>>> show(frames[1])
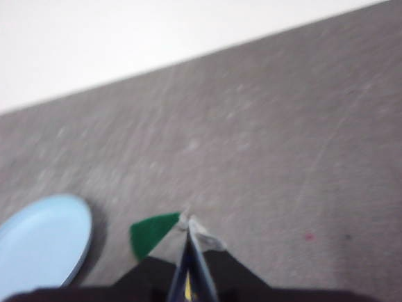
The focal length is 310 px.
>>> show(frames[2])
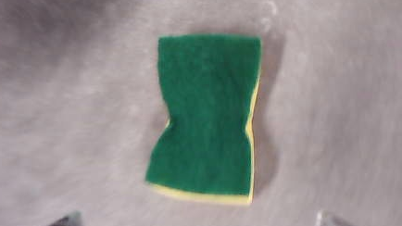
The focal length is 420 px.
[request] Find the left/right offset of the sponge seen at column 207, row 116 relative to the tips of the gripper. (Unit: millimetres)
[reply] Right by 4 mm
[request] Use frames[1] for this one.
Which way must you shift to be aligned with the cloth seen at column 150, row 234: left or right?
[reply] Left
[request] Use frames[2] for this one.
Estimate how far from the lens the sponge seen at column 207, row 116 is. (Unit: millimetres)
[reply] 256 mm
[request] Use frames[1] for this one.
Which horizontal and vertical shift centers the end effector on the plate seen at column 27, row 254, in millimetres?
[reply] Left by 240 mm, down by 220 mm
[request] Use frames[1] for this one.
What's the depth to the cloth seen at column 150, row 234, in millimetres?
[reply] 371 mm
